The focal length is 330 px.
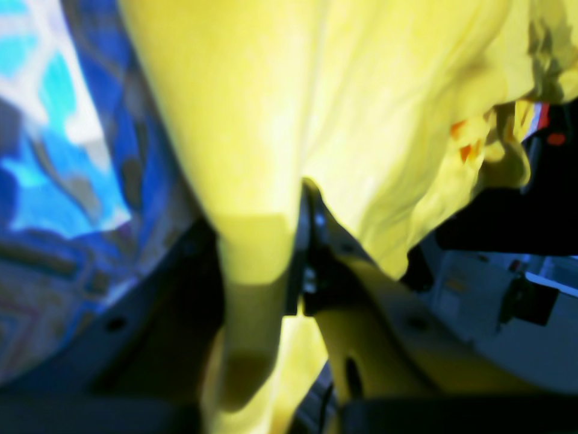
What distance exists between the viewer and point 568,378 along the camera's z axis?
2.132 m

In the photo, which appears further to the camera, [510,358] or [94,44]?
[510,358]

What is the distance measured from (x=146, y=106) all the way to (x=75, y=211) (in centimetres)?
3.5

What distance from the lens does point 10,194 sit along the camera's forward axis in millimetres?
75

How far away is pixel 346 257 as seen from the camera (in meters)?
0.086

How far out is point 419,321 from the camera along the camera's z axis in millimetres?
66

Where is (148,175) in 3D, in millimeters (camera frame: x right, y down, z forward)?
(-43, -13, 98)

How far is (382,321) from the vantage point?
66 millimetres

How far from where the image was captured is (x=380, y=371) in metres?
0.067

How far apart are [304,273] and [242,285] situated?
20 mm

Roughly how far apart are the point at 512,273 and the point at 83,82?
2.569 meters

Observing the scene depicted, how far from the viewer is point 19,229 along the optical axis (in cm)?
7.8

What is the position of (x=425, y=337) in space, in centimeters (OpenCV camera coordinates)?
(2.5, 2.3, 6.2)

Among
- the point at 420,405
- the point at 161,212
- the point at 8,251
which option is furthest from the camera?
the point at 161,212

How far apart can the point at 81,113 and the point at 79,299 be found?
53 millimetres

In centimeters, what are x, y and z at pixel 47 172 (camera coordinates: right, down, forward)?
(-6.0, -1.1, 7.9)

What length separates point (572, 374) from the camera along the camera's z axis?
83.71 inches

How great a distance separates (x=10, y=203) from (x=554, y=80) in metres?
0.403

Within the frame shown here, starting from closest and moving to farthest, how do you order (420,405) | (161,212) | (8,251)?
(420,405) < (8,251) < (161,212)

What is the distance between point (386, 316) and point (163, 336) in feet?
0.149

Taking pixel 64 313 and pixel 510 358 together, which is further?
pixel 510 358

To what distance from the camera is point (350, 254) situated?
0.087 m

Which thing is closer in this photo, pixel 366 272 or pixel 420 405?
pixel 420 405
